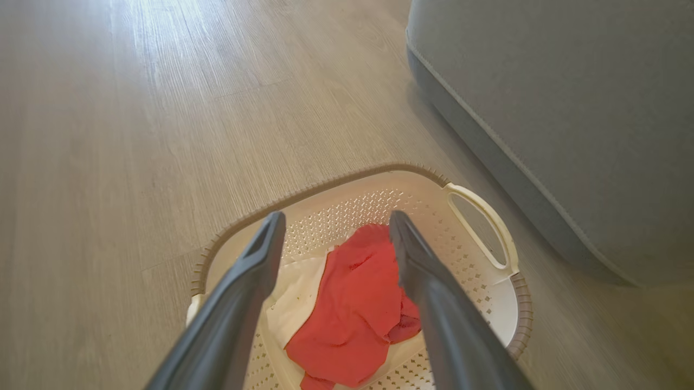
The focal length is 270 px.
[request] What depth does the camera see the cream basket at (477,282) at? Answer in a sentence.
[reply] From where the picture was taken, the cream basket at (477,282) is about 12.1 in away.
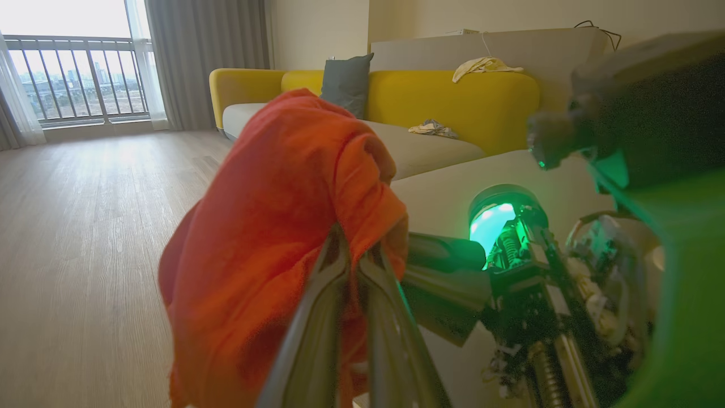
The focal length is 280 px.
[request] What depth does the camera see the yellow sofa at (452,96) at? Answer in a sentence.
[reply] From where the picture was taken, the yellow sofa at (452,96) is about 55.3 in away.
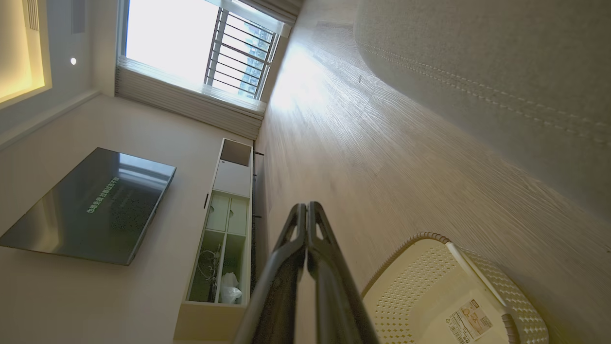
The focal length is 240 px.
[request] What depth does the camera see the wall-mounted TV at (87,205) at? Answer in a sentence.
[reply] From where the picture was taken, the wall-mounted TV at (87,205) is about 66.6 in away.
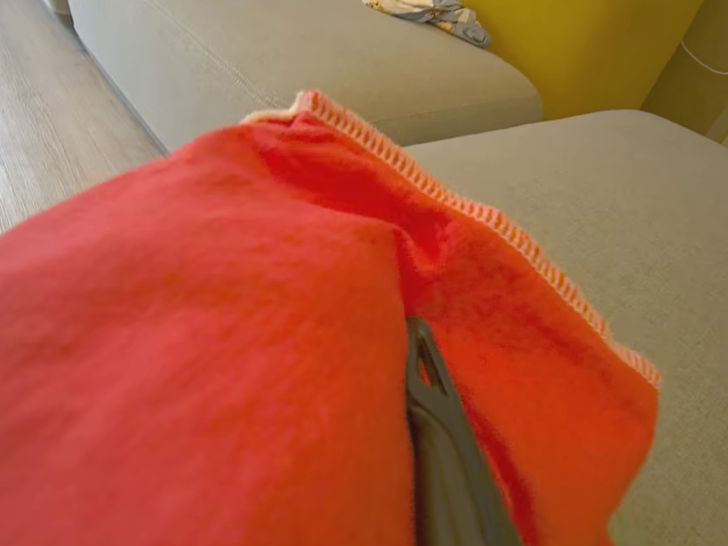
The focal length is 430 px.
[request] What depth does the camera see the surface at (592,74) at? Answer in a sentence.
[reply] From where the picture was taken, the surface at (592,74) is about 28.0 in away.
